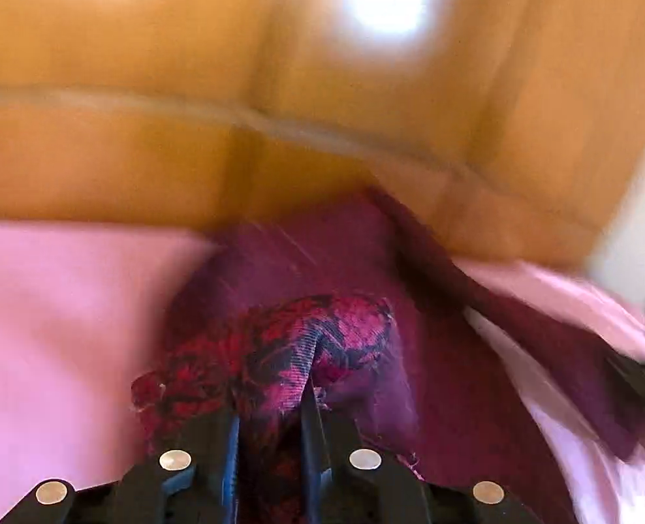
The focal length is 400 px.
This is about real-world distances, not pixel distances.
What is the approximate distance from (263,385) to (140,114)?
1.456ft

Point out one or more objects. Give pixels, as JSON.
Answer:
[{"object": "small dark red garment", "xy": [322, 332]}]

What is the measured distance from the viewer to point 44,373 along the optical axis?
0.247 metres

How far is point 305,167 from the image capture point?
55.4 centimetres

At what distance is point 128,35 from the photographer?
0.366 meters

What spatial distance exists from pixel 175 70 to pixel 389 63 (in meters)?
0.277

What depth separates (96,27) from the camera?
34.4 centimetres

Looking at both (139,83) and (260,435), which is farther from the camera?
(139,83)

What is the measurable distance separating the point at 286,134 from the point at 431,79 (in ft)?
0.753

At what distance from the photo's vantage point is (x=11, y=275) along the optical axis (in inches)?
11.80

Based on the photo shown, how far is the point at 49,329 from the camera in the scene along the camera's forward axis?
0.276 meters

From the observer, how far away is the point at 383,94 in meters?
0.526

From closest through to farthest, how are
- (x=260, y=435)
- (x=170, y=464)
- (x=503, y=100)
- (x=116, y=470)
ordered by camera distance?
(x=170, y=464) < (x=260, y=435) < (x=116, y=470) < (x=503, y=100)

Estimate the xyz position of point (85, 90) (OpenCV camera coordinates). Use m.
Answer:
(-0.271, -0.208, 0.386)

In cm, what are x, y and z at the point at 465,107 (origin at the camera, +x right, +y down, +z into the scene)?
(23.1, -24.4, 58.0)

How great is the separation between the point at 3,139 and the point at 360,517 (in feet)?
1.775

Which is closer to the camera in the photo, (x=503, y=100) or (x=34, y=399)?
(x=34, y=399)

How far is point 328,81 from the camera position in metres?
0.489
